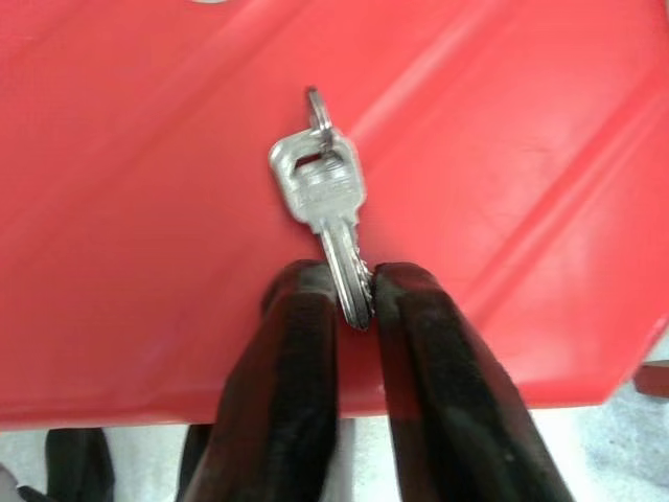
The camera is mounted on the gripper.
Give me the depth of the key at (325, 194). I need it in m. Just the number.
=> 0.103
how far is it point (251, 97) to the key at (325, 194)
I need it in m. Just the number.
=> 0.034
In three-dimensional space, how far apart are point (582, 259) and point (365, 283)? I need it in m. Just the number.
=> 0.058
